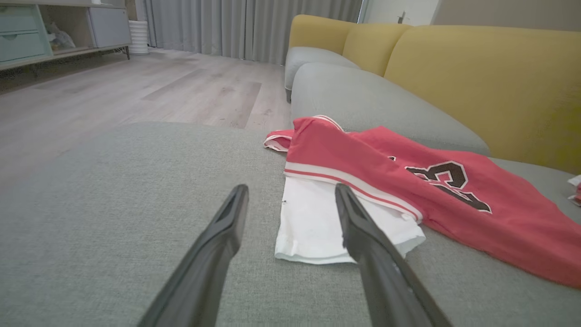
**the surface at <484, 132> or the white sleeve located at <312, 222> nearer to camera**
The white sleeve located at <312, 222>.

**What distance is there between the surface at <68, 84> and the white sleeve located at <312, 222>?**
Around 83.1 inches.

**Find the depth of the surface at <403, 82>.**
Around 49.6 inches.

**Need depth of the surface at <214, 14> from the camera.**
Around 116.1 inches.

**Which sits in front relative to the camera, the surface at <68, 84> or the surface at <329, 276>?**
The surface at <329, 276>.

**I'd like to know which is nearer the camera: the surface at <453, 249> or the surface at <479, 76>.**
The surface at <453, 249>.

**Please determine how far apart the surface at <484, 132> and the surface at <329, 276> are.**
Around 33.5 inches.

